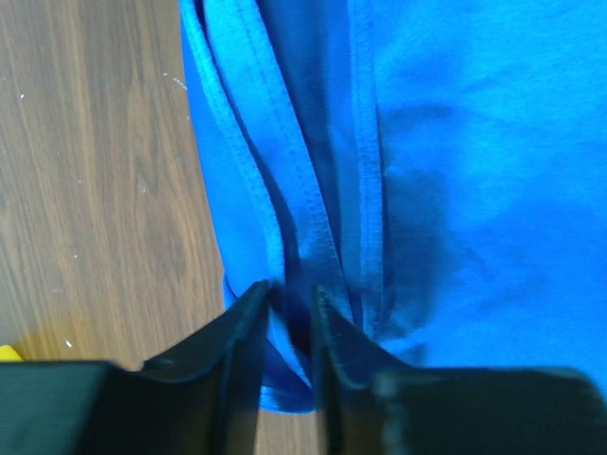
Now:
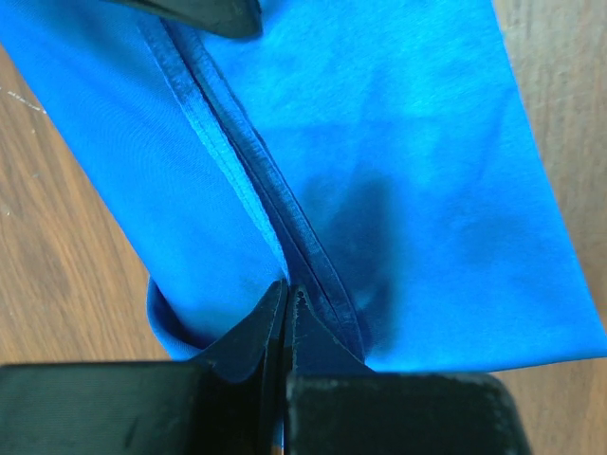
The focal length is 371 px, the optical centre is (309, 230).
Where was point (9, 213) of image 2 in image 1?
[145, 190]
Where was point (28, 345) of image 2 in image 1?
[133, 315]
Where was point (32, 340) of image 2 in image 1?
[137, 311]
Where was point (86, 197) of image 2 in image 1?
hidden
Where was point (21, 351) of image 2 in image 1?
[124, 319]
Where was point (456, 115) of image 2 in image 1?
out of view
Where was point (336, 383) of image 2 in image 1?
on the gripper
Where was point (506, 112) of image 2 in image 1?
out of view
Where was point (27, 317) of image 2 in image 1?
[137, 289]
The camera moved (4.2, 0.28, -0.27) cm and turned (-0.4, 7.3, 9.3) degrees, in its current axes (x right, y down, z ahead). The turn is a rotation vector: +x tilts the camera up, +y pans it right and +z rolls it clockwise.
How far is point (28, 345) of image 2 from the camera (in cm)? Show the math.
In image 1: (133, 315)
Lens distortion: small
Corrected for the turn = (133, 315) rotated by (0.4, -7.3, -9.3) degrees = (89, 351)
Shift in x = 89 − 28 = 61 px
Pixels from centre = 89 − 309 = -220 px
Depth = (focal length × move right − pixels from centre × move ahead) / shift = (371 × 4.2 − (-220) × (-0.27)) / 61 = (1558.2 − 59.4) / 61 = 1498.8 / 61 = 24.6 cm
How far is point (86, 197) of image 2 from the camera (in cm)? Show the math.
In image 1: hidden, so can't triangulate
Depth ≈ 18.3 cm
